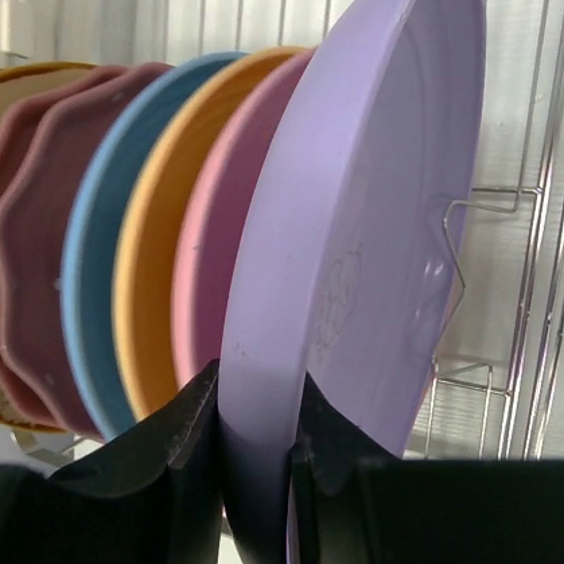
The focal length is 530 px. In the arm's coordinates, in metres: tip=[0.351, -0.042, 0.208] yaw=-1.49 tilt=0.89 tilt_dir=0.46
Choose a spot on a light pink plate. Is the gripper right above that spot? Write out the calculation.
Light pink plate: pixel (30, 216)
Where the gripper would land: (400, 316)
Gap right in the picture ≈ -0.113 m
Gap up in the picture ≈ 0.050 m
Picture right, in the arm's axes = (cos(yaw), sin(yaw)) = (cos(-1.49), sin(-1.49)) = (0.081, -0.997)
Picture up, in the arm's axes = (-sin(yaw), cos(yaw)) = (0.997, 0.081)
Move = gap right × picture right + gap up × picture up = -0.113 × (0.081, -0.997) + 0.050 × (0.997, 0.081) = (0.041, 0.117) m
Target = tip + move = (0.351, -0.042) + (0.041, 0.117) = (0.392, 0.075) m
Distance to move = √(0.041² + 0.117²) = 0.124 m
Lined up (within 0.02 m)? 0.124 ≥ 0.02, so no
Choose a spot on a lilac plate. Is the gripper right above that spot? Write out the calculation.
Lilac plate: pixel (334, 195)
Where the gripper would land: (400, 316)
Gap right in the picture ≈ 0.037 m, ignoring height (the point only appears left of the landing spot because of the viewpoint)
Gap up in the picture ≈ 0.041 m
Picture right, in the arm's axes = (cos(yaw), sin(yaw)) = (cos(-1.49), sin(-1.49)) = (0.081, -0.997)
Picture up, in the arm's axes = (-sin(yaw), cos(yaw)) = (0.997, 0.081)
Move = gap right × picture right + gap up × picture up = 0.037 × (0.081, -0.997) + 0.041 × (0.997, 0.081) = (0.044, -0.034) m
Target = tip + move = (0.351, -0.042) + (0.044, -0.034) = (0.395, -0.076) m
Distance to move = √(0.044² + (-0.034)²) = 0.056 m
Lined up (within 0.02 m)? 0.056 ≥ 0.02, so no
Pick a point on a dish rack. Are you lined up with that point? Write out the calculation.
Dish rack: pixel (490, 397)
Where the gripper would land: (400, 316)
Gap right in the picture ≈ 0.055 m
Gap up in the picture ≈ -0.046 m
Picture right, in the arm's axes = (cos(yaw), sin(yaw)) = (cos(-1.49), sin(-1.49)) = (0.081, -0.997)
Picture up, in the arm's axes = (-sin(yaw), cos(yaw)) = (0.997, 0.081)
Move = gap right × picture right + gap up × picture up = 0.055 × (0.081, -0.997) + (-0.046) × (0.997, 0.081) = (-0.041, -0.059) m
Target = tip + move = (0.351, -0.042) + (-0.041, -0.059) = (0.310, -0.101) m
Distance to move = √((-0.041)² + (-0.059)²) = 0.072 m
Lined up (within 0.02 m)? 0.072 ≥ 0.02, so no
